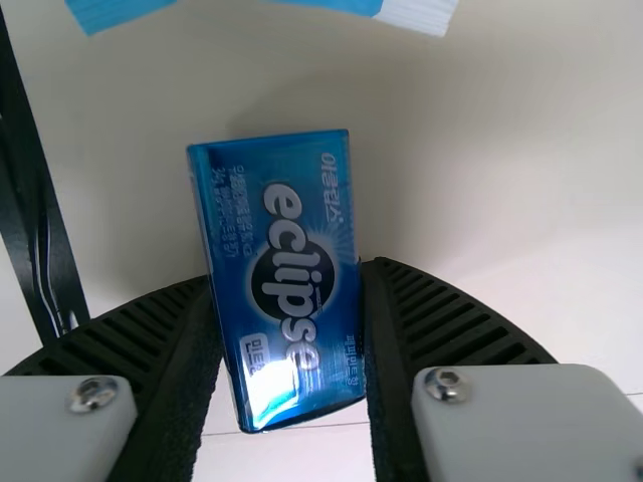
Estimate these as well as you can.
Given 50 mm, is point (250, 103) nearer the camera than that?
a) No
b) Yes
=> a
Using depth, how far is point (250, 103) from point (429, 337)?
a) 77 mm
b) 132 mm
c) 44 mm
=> a
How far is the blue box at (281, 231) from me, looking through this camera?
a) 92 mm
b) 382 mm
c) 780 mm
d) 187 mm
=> a
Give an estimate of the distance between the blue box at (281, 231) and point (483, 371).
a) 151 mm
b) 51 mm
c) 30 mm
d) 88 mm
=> b
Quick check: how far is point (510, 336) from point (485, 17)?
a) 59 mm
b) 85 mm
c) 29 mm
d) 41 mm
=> b
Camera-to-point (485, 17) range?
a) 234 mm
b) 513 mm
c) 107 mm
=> c
